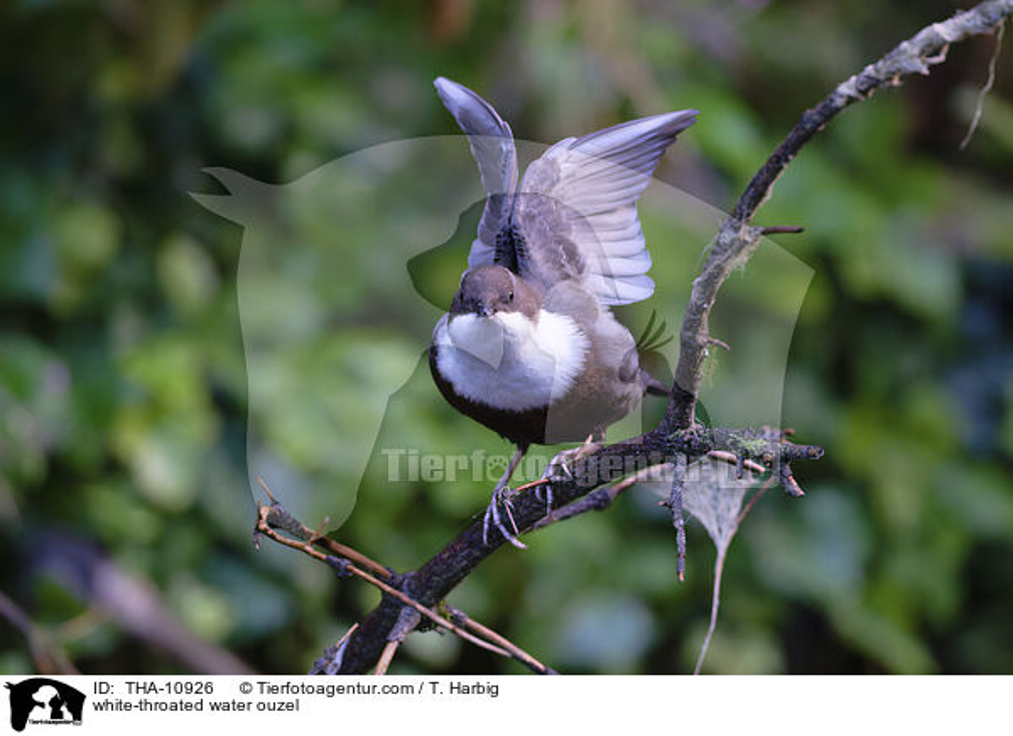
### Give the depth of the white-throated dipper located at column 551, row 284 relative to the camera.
I'd say 49.0 cm.

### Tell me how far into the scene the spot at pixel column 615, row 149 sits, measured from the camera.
46.9 cm, roughly.

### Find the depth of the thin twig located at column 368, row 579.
Estimated at 46.9 cm.

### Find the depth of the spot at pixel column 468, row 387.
48.6 cm, roughly.

